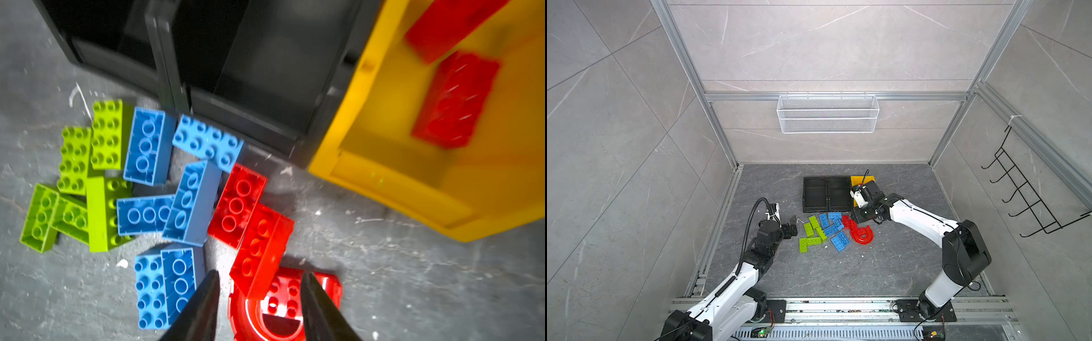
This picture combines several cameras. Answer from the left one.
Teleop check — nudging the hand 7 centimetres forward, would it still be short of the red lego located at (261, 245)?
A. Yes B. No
B
